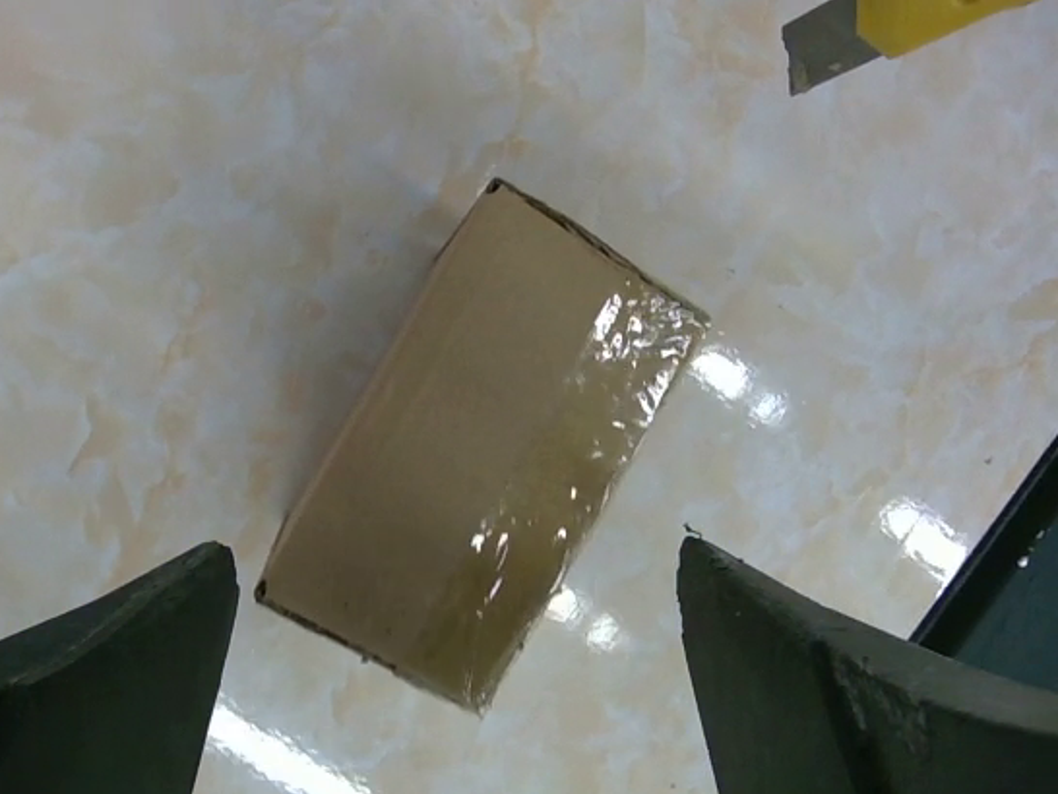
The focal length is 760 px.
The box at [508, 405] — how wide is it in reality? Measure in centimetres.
6.0 cm
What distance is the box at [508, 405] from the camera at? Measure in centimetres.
17.3 cm
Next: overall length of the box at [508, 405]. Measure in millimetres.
109 mm
